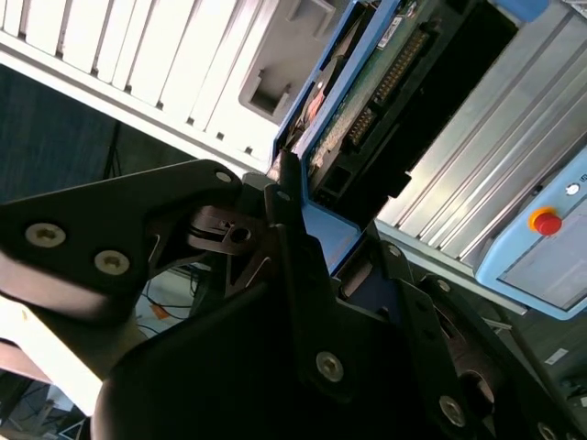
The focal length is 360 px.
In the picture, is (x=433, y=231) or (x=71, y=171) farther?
(x=71, y=171)

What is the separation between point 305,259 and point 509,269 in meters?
0.527

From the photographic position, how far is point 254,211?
117 mm

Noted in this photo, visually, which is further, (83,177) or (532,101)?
(83,177)

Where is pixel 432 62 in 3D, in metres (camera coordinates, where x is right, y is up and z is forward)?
(0.046, 0.050, 0.118)

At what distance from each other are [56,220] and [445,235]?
0.534m

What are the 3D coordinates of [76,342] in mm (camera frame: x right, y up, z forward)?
(-39, -23, 66)

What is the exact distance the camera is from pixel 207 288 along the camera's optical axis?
121.2 centimetres

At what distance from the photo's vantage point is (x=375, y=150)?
132mm

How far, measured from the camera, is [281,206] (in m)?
0.114

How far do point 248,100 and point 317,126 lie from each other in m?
0.253

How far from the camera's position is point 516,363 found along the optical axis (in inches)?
4.04

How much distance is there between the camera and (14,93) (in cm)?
120.6

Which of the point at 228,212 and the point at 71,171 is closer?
the point at 228,212

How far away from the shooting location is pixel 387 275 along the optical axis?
11.7cm

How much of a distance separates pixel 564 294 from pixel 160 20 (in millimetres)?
673

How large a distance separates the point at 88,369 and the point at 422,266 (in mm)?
553

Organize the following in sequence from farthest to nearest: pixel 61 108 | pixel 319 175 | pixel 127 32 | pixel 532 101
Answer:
pixel 61 108 > pixel 532 101 > pixel 127 32 > pixel 319 175

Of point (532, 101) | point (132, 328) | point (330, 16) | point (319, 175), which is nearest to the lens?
point (132, 328)

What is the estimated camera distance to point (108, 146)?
4.237 feet

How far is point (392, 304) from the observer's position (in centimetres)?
10.2

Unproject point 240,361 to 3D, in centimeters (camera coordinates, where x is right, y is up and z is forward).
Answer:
(-1.0, -2.7, 6.7)

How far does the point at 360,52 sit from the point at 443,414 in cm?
13.0
